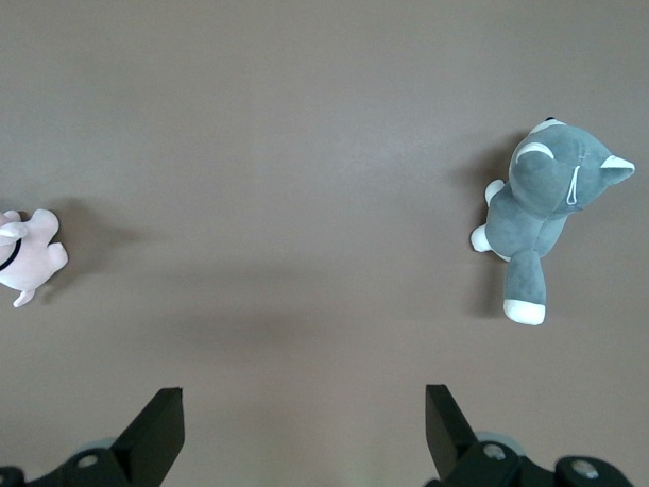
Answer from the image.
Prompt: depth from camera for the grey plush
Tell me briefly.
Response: The scene depth at the grey plush is 507 mm.

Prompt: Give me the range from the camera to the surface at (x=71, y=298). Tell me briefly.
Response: The depth of the surface at (x=71, y=298) is 656 mm.

